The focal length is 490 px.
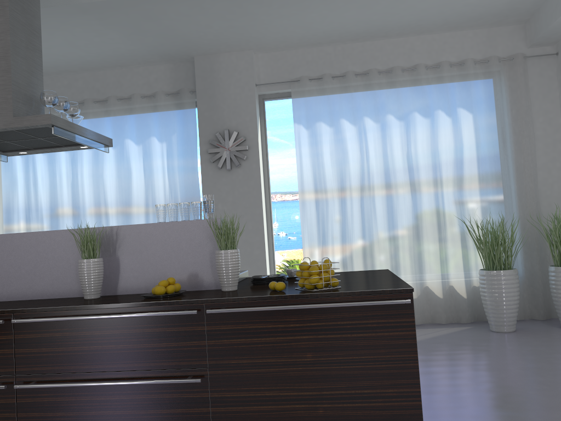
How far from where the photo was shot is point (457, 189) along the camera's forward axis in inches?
226

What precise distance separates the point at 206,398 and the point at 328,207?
12.1 feet

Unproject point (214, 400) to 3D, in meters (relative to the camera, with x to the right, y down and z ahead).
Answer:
(-0.35, 1.00, 2.56)

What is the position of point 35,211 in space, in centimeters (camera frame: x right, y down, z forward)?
(-323, 1, 640)

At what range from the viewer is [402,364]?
8.05ft

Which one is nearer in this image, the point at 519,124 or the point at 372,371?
the point at 372,371

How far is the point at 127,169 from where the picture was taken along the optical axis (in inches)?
248

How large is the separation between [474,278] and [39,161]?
570 centimetres

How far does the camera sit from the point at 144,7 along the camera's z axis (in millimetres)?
4795

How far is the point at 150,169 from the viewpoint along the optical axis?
625 cm

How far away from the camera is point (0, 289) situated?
3235mm

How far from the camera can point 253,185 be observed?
599cm

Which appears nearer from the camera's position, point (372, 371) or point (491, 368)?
point (372, 371)

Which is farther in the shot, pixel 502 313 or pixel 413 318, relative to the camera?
pixel 502 313

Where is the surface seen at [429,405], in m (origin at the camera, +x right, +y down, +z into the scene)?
(0.97, 1.27, 3.15)

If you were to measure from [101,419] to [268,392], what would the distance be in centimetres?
93

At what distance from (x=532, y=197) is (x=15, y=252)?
5.29m

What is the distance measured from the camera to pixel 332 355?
8.18 ft

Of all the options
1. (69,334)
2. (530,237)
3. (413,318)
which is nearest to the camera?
(413,318)

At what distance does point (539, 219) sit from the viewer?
5.65 m

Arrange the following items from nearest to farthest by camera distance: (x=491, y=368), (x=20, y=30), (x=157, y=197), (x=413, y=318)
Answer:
(x=413, y=318) < (x=20, y=30) < (x=491, y=368) < (x=157, y=197)

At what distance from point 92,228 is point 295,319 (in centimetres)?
152

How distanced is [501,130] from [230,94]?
3.28 meters
